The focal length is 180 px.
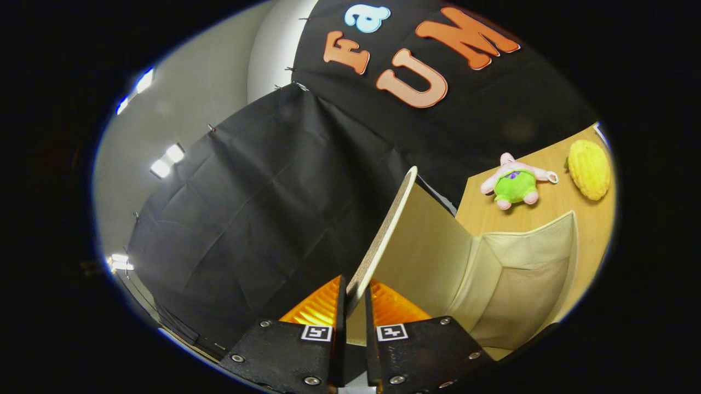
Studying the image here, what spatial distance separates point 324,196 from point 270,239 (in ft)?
1.117

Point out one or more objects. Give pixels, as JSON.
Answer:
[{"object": "lid", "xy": [383, 235]}, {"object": "storage box", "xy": [515, 279]}, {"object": "wooden table", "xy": [553, 204]}, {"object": "yellow corn-shaped toy", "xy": [589, 168]}]

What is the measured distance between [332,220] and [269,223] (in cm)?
29.2

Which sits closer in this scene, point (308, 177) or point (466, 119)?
point (466, 119)

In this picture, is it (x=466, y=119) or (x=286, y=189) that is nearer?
(x=466, y=119)

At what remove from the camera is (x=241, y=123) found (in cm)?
86.3

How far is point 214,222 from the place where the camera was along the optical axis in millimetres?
672

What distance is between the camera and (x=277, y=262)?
698 mm

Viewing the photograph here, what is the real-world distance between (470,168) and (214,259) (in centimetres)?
137.8

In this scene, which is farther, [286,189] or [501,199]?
[286,189]

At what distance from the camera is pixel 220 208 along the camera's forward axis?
70.1 centimetres

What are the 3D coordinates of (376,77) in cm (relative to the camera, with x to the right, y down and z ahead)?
(10.5, -74.1, 69.0)

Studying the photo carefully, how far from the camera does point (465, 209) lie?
0.600 m

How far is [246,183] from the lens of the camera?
2.526 feet

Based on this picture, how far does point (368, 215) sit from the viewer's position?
868mm

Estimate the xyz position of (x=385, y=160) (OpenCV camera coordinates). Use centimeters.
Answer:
(16.4, -28.3, 96.6)

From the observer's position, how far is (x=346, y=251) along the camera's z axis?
790 mm

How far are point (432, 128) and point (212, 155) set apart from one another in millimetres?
1220
